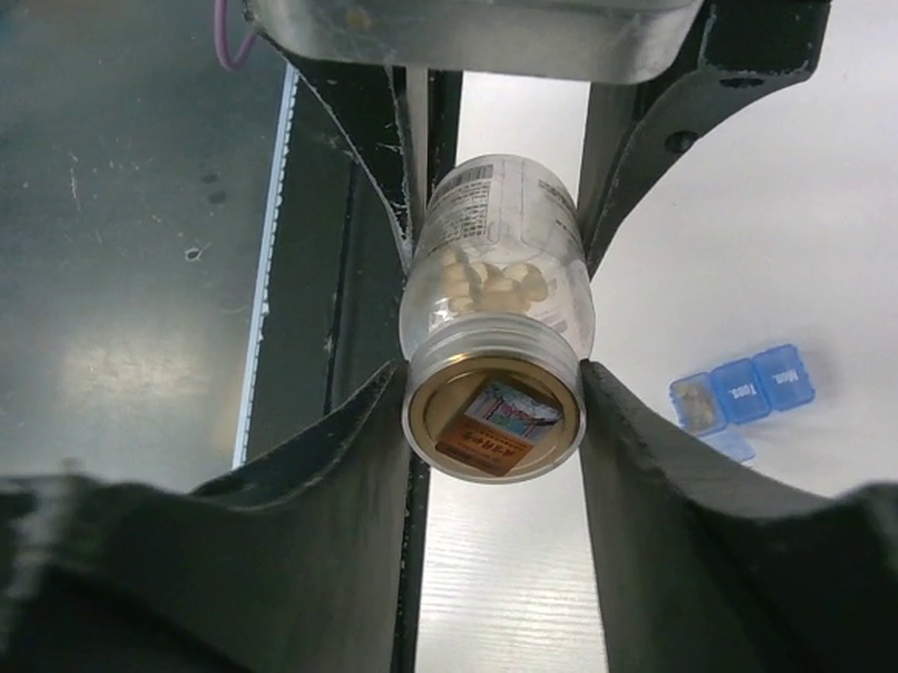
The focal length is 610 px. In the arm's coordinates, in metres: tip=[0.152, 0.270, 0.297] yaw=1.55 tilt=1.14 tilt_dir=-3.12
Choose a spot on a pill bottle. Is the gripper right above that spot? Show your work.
Pill bottle: at (499, 321)
Spot straight below the gripper: (495, 374)
Error right in the picture ≈ 0.004 m
Error up in the picture ≈ 0.009 m
Picture right, in the arm's axes = (cos(yaw), sin(yaw)) = (cos(1.55), sin(1.55)) = (0.021, 1.000)
Picture up, in the arm's axes = (-sin(yaw), cos(yaw)) = (-1.000, 0.021)
Move = error right · picture right + error up · picture up = 0.004 · (0.021, 1.000) + 0.009 · (-1.000, 0.021) = (-0.009, 0.004) m
Goal = tip + move = (0.152, 0.270) + (-0.009, 0.004) = (0.143, 0.274) m
Distance to move = √((-0.009)² + 0.004²) = 0.010 m
Lined up (within 0.02 m)? 0.010 < 0.02, so yes
